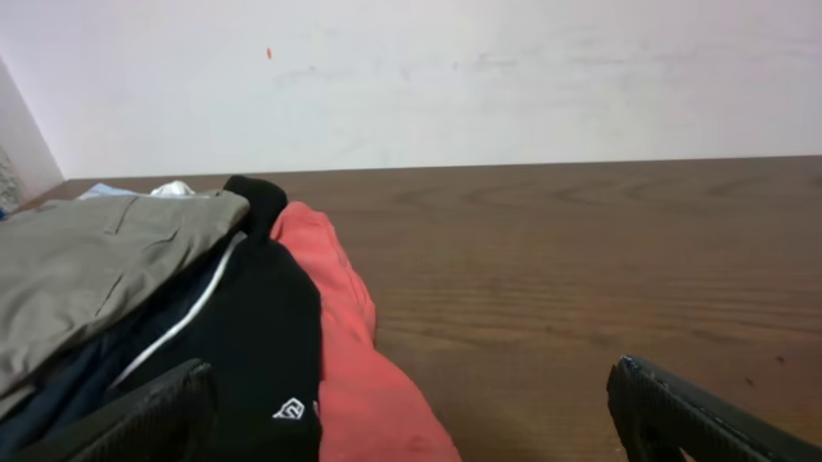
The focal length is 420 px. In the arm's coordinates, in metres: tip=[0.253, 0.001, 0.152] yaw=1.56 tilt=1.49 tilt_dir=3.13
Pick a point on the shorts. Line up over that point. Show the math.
Shorts: at (89, 262)
Going straight down, the gripper lands: below the image
Gap right in the image ≈ -0.270 m
Gap up in the image ≈ 0.214 m
Image right, in the arm's axes = (cos(yaw), sin(yaw)) = (cos(1.56), sin(1.56)) = (0.011, 1.000)
Image up, in the arm's axes = (-sin(yaw), cos(yaw)) = (-1.000, 0.011)
Move = gap right × image right + gap up × image up = -0.270 × (0.011, 1.000) + 0.214 × (-1.000, 0.011) = (-0.217, -0.268) m
New position = tip + move = (0.253, 0.001) + (-0.217, -0.268) = (0.036, -0.267) m
Length of the move = √((-0.217)² + (-0.268)²) = 0.345 m
Lined up to begin with (within 0.02 m)? 0.345 ≥ 0.02, so no
